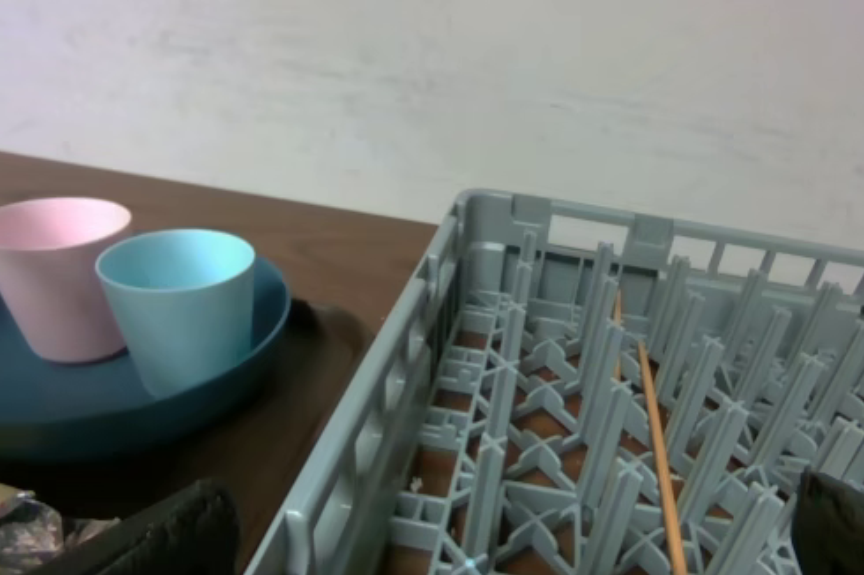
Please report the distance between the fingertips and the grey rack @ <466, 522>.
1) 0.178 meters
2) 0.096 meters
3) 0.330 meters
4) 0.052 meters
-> 1
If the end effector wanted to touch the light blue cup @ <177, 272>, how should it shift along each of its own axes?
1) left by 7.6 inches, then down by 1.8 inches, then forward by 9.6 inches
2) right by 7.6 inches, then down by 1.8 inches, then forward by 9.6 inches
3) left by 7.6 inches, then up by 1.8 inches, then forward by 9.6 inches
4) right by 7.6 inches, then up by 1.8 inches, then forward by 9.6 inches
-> 1
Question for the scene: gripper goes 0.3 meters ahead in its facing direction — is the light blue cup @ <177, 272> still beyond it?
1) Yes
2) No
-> 2
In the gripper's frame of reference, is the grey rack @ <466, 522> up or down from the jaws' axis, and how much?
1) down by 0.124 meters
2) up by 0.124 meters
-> 1
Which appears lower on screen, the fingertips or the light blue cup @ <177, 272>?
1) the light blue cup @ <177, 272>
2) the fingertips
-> 2
